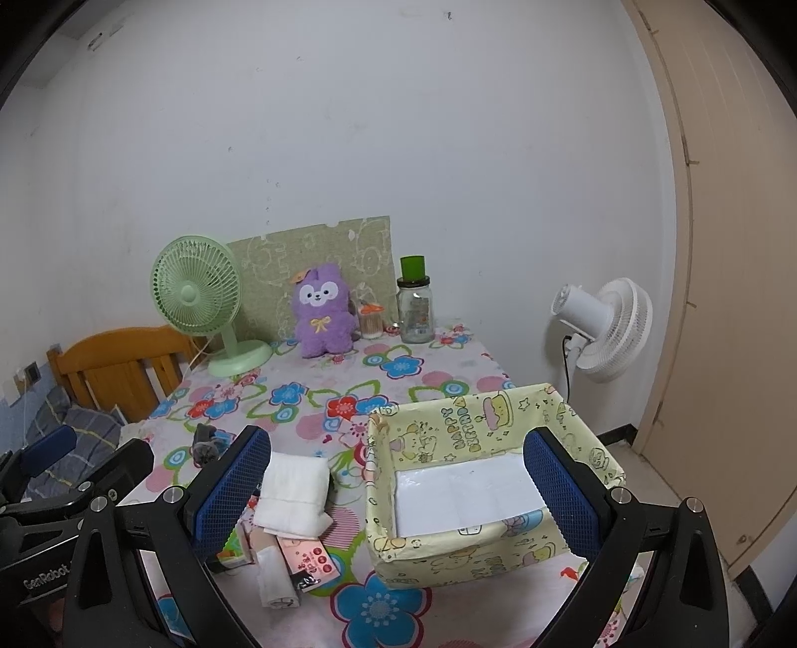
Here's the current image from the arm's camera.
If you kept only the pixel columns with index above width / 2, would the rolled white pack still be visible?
no

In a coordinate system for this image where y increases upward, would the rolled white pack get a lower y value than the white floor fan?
yes

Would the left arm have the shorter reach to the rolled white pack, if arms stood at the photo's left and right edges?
yes

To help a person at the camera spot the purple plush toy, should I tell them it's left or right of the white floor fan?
left

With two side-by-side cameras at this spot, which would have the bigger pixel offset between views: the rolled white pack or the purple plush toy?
the rolled white pack

